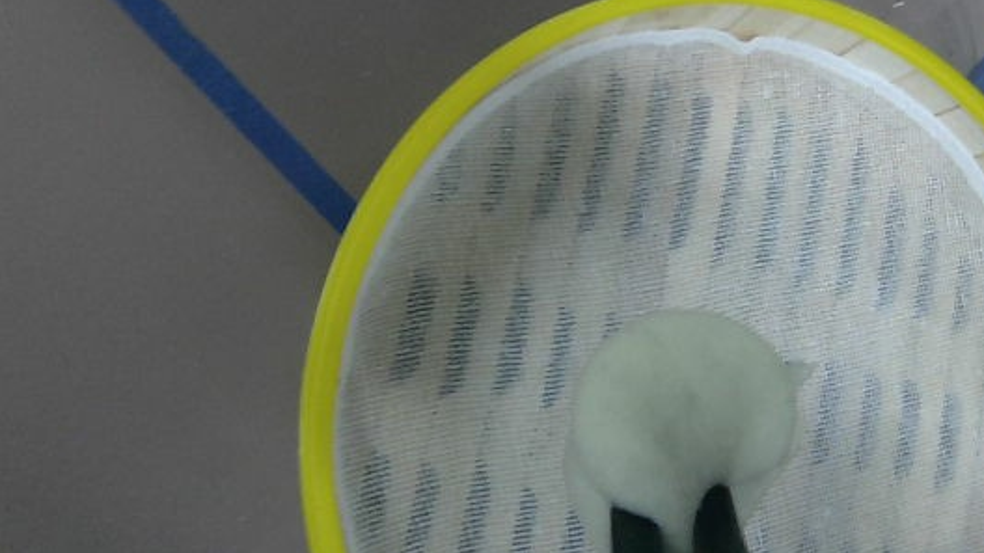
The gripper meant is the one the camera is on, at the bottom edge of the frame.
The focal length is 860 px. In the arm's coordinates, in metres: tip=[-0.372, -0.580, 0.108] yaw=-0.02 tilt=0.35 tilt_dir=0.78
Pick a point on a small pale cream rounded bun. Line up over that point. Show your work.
Small pale cream rounded bun: at (684, 412)
Spot straight below the gripper: (576, 472)
Gap right in the picture ~ 0.001 m
Gap up in the picture ~ 0.022 m
Picture right, in the arm's axes = (cos(yaw), sin(yaw)) = (cos(-0.02), sin(-0.02)) = (1.000, -0.020)
Picture up, in the arm's axes = (-sin(yaw), cos(yaw)) = (0.020, 1.000)
Move = gap right * picture right + gap up * picture up = 0.001 * (1.000, -0.020) + 0.022 * (0.020, 1.000) = (0.001, 0.022) m
New position = tip + move = (-0.372, -0.580) + (0.001, 0.022) = (-0.371, -0.558) m
Distance to move = sqrt(0.001**2 + 0.022**2) = 0.022 m
Lined up already (within 0.02 m)? 0.022 >= 0.02, so no
